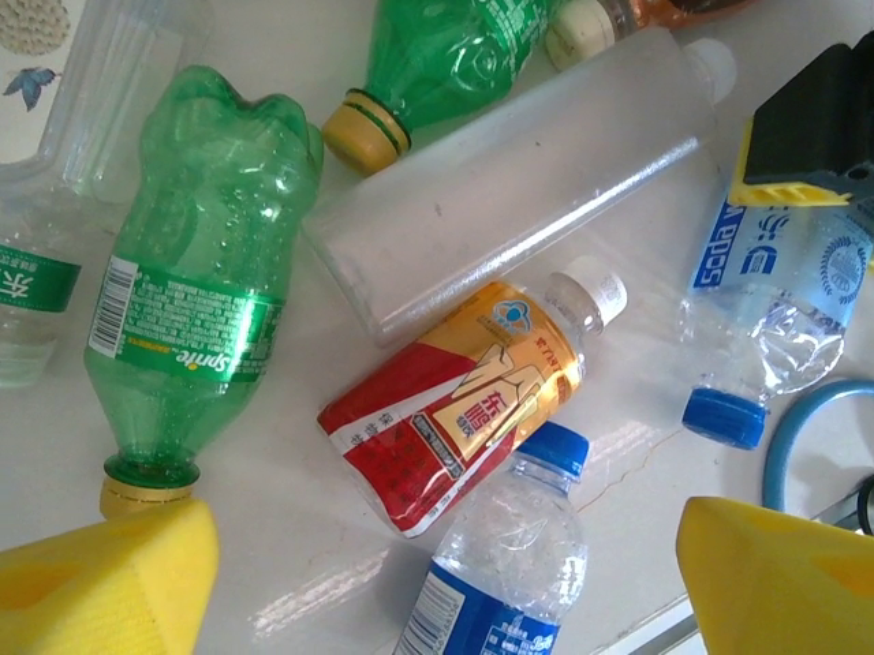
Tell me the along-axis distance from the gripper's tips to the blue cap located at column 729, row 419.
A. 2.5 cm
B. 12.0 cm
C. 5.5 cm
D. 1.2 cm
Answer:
B. 12.0 cm
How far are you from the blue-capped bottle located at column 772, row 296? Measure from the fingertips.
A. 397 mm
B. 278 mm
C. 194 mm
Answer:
C. 194 mm
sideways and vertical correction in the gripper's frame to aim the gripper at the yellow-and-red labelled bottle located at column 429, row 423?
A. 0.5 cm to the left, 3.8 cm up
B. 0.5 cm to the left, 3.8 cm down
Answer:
B. 0.5 cm to the left, 3.8 cm down
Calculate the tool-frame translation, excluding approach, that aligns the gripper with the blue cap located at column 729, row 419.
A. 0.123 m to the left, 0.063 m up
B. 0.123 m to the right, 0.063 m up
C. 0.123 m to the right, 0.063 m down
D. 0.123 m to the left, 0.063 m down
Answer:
C. 0.123 m to the right, 0.063 m down
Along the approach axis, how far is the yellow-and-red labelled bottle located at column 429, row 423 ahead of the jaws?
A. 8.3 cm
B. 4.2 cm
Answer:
A. 8.3 cm
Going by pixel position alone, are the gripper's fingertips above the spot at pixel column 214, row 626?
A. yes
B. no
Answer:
A. yes
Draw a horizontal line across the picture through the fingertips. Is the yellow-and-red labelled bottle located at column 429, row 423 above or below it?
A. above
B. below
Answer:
A. above
